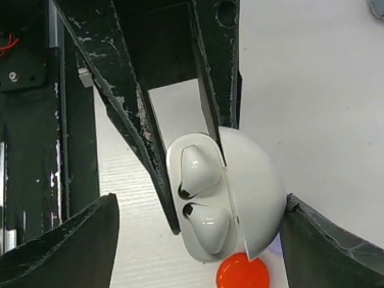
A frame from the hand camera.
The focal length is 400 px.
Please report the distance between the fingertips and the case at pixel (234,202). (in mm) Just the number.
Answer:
18
